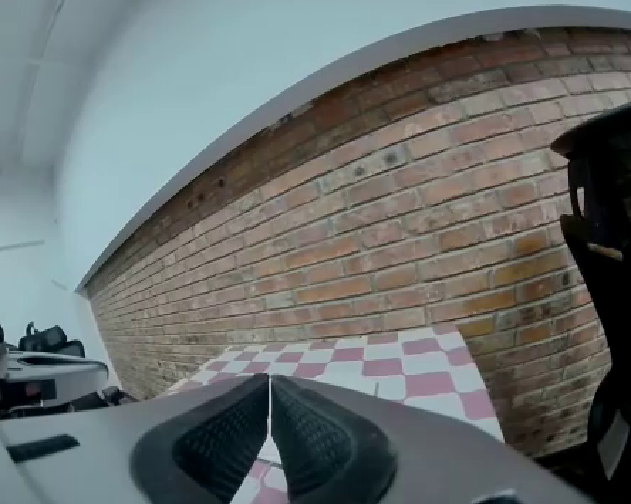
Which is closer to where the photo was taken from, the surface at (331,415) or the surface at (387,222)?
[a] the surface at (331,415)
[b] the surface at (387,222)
[a]

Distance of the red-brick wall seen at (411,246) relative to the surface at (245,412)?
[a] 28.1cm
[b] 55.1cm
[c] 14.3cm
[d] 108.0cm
[b]

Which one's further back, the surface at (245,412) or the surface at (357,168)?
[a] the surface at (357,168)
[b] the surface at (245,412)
[a]

